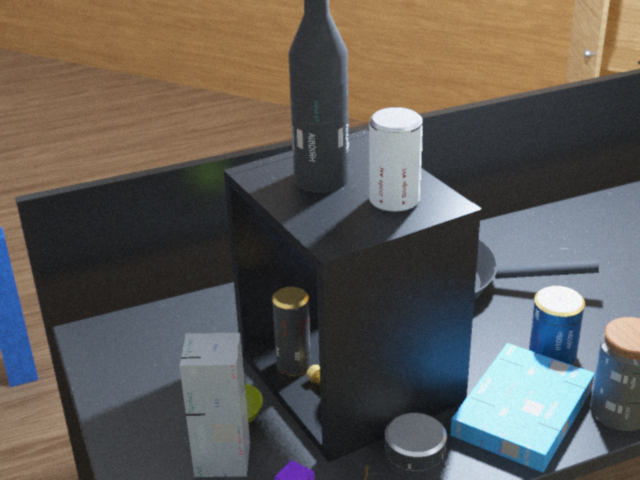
Query: The spot at pixel column 483, row 335: less than 7 feet from camera? Write 1 for yes and 0 for no.
Result: 1
Query: How far from the camera would you say the can located at column 557, row 324 is?
Result: Roughly 4.8 feet
Query: What is the true 3D distance from the box located at column 215, row 404 to the can located at column 557, row 324?
Result: Roughly 1.8 feet
Query: How far away from the viewer does the spot at pixel column 308, row 395 sit?
Result: Roughly 4.7 feet
Query: In this picture, how far from the camera is the spot at pixel column 284, row 134?
Result: Roughly 12.9 feet
Query: How far is the spot at pixel column 282, row 454 away from the spot at pixel column 285, row 109?
Result: Roughly 9.6 feet
Query: In this image, is the box located at column 215, row 404 over 5.2 feet away from the camera? Write 1 for yes and 0 for no.
Result: 0
Query: How far away does the spot at pixel column 541, row 393 sit from the point where this was shot?
Result: Roughly 4.6 feet
